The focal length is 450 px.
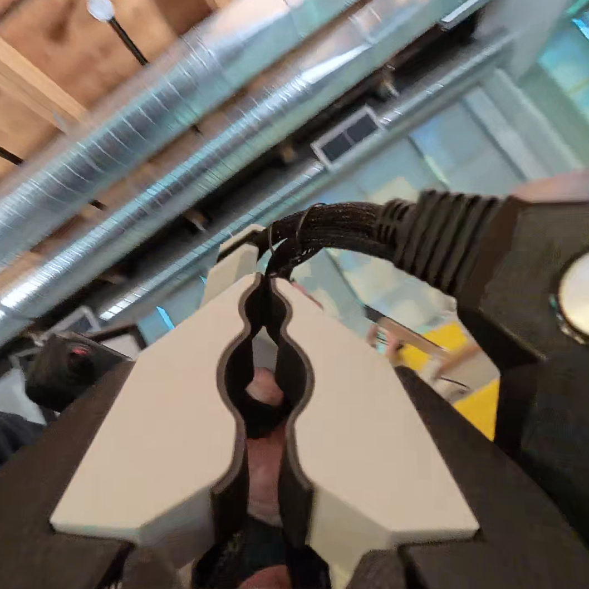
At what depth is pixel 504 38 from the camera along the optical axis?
15.280ft

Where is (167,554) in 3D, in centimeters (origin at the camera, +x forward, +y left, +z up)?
(6.3, 1.9, -3.9)

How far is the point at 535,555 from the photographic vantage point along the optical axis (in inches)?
2.42

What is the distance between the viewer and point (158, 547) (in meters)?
0.06

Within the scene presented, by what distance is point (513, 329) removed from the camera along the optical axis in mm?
87

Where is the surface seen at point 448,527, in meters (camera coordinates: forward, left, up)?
(0.064, -0.022, -0.034)

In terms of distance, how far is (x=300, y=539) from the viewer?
0.07 m

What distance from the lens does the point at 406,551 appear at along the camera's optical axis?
6.1 centimetres

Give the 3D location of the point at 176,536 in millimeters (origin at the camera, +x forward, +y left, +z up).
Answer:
(63, 18, -36)

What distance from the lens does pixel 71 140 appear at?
277.5 cm

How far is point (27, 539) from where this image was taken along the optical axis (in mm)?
57

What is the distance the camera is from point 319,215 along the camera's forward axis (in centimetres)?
13.9
